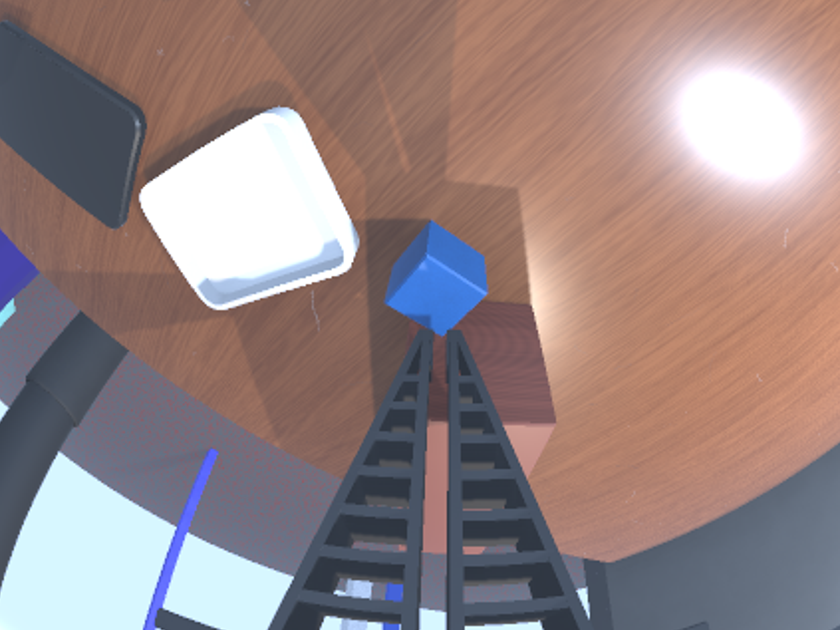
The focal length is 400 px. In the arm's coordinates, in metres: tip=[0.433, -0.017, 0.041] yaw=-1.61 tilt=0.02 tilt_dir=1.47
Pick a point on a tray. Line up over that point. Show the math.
Tray: at (253, 213)
Going straight down, the gripper lands at: (440, 322)
Offset right in the image ≈ -0.088 m
Offset up in the image ≈ 0.036 m
Image right, in the arm's axes = (cos(yaw), sin(yaw)) = (cos(-1.61), sin(-1.61)) = (-0.039, -0.999)
Image up, in the arm's axes = (-sin(yaw), cos(yaw)) = (0.999, -0.039)
Move = offset right * image right + offset up * image up = -0.088 * (-0.039, -0.999) + 0.036 * (0.999, -0.039) = (0.039, 0.087) m
Goal = tip + move = (0.433, -0.017) + (0.039, 0.087) = (0.472, 0.070) m
Length of the move = sqrt(0.039^2 + 0.087^2) = 0.095 m
Lined up to begin with (within 0.02 m)? 0.095 >= 0.02, so no
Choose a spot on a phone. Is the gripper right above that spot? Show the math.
Phone: at (64, 124)
Going straight down, the gripper lands at: (440, 322)
Offset right in the image ≈ -0.203 m
Offset up in the image ≈ 0.095 m
Image right, in the arm's axes = (cos(yaw), sin(yaw)) = (cos(-1.61), sin(-1.61)) = (-0.039, -0.999)
Image up, in the arm's axes = (-sin(yaw), cos(yaw)) = (0.999, -0.039)
Move = offset right * image right + offset up * image up = -0.203 * (-0.039, -0.999) + 0.095 * (0.999, -0.039) = (0.103, 0.199) m
Goal = tip + move = (0.433, -0.017) + (0.103, 0.199) = (0.536, 0.182) m
Length of the move = sqrt(0.103^2 + 0.199^2) = 0.224 m
Lined up (within 0.02 m)? 0.224 >= 0.02, so no
